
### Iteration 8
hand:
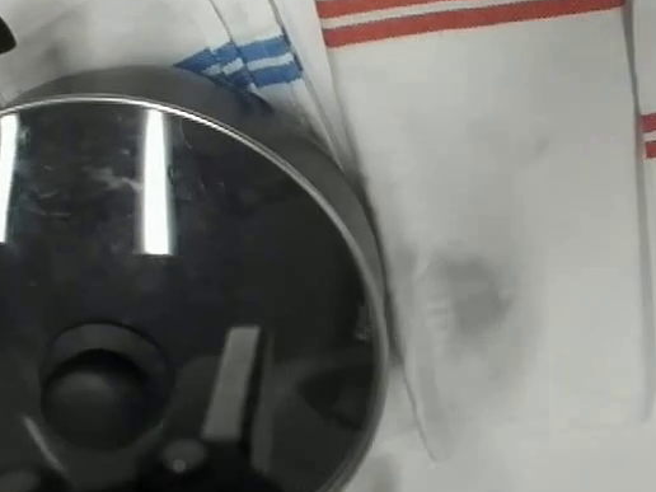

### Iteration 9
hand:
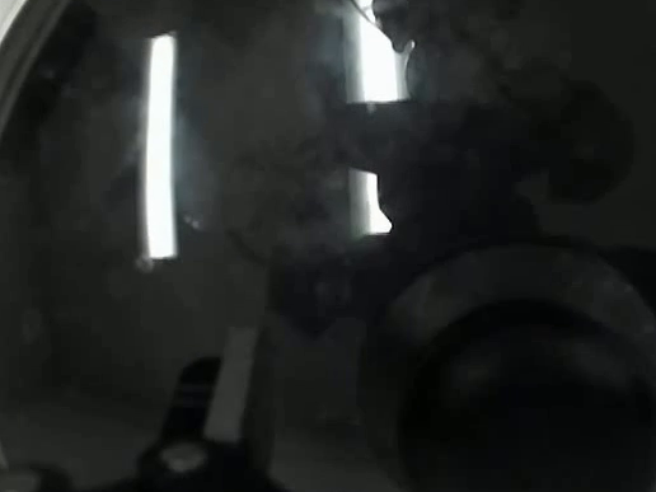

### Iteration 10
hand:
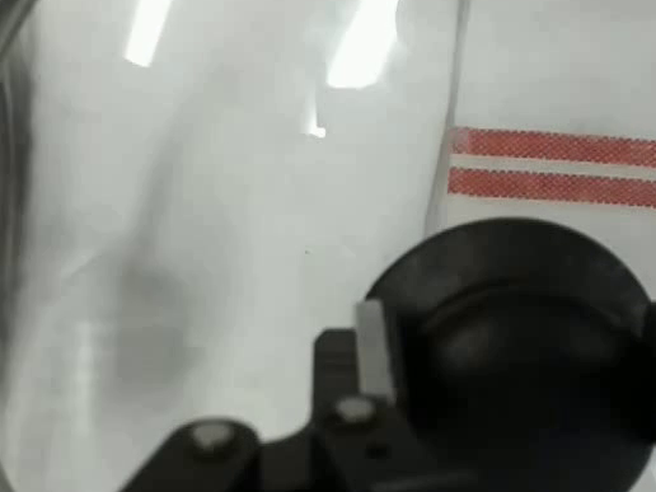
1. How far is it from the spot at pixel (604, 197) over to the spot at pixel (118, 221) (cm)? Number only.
17.5
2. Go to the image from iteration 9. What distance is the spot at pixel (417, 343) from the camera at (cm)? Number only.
16.3
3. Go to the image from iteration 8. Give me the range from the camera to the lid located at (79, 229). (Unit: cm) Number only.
40.7
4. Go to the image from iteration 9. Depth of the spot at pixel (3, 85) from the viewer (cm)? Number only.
20.4
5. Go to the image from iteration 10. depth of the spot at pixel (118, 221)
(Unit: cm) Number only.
33.6
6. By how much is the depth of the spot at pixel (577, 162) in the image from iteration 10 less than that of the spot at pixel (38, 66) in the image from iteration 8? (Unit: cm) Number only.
15.9
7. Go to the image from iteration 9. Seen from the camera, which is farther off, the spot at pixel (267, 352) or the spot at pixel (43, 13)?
spot at pixel (43, 13)
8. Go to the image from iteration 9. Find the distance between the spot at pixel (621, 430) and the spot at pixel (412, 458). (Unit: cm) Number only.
3.5
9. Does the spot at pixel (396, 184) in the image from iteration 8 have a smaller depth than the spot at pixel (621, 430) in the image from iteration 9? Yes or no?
no
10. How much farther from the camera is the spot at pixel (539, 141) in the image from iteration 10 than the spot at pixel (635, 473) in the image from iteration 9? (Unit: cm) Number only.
17.9
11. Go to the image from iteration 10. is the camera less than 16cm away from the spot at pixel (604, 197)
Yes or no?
no
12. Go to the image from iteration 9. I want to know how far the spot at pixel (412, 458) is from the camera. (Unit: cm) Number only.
15.9
